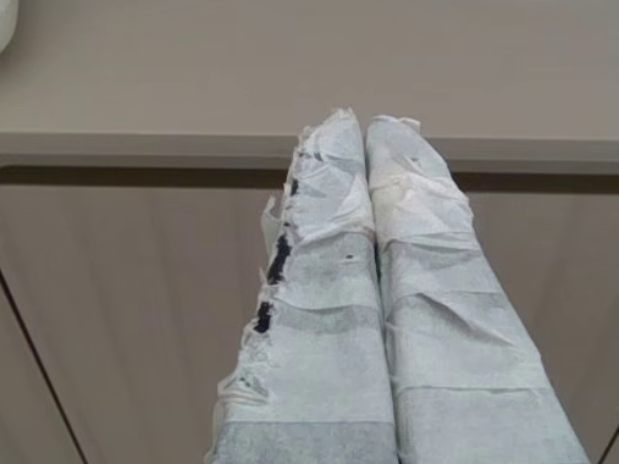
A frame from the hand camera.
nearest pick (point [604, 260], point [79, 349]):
point [604, 260]
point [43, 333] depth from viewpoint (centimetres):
52.5
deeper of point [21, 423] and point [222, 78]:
point [21, 423]
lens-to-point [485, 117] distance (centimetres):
40.5
